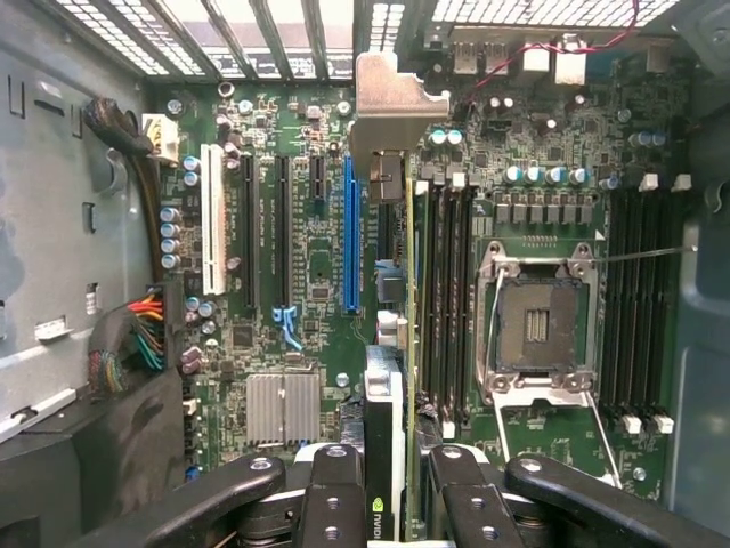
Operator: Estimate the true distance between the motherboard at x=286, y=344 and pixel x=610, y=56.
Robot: The distance is about 10.1 in.
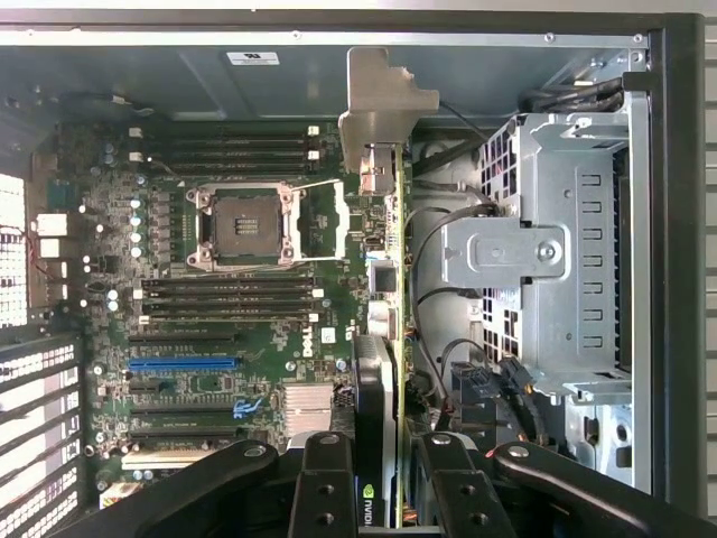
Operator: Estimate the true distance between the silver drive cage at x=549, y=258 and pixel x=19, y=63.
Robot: The distance is about 14.3 in.
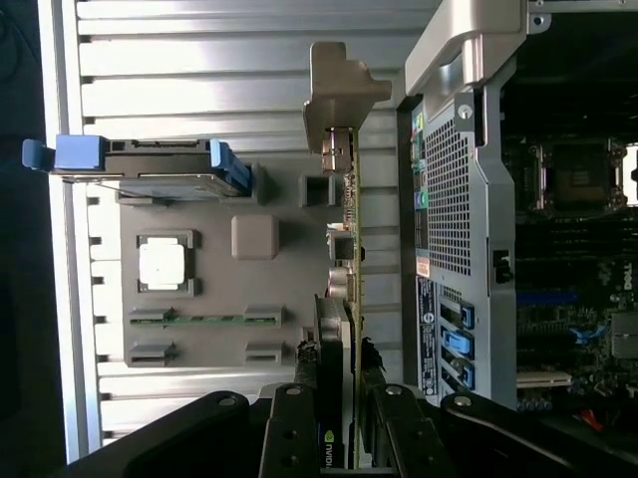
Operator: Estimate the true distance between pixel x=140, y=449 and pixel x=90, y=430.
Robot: The distance is about 16.0 in.
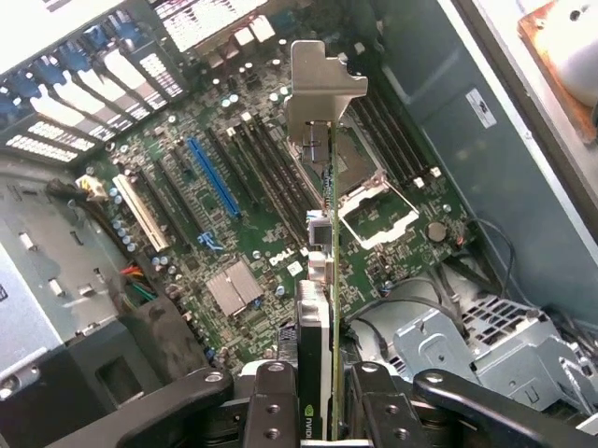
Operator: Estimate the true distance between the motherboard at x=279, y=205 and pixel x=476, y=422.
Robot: The distance is about 12.1 in.
